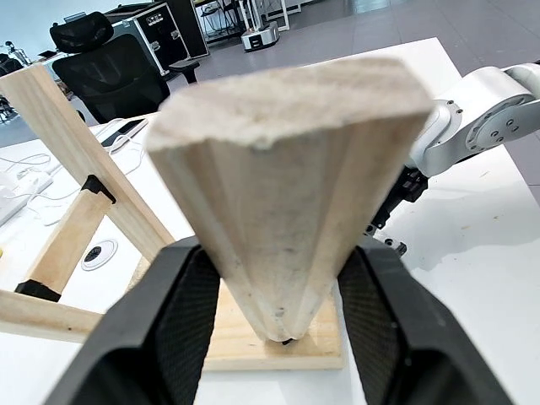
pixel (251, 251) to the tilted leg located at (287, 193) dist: 0.022 metres
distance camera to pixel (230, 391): 0.201 metres
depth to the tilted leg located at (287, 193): 0.054 metres
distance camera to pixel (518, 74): 0.210 metres
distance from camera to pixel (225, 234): 0.065 metres
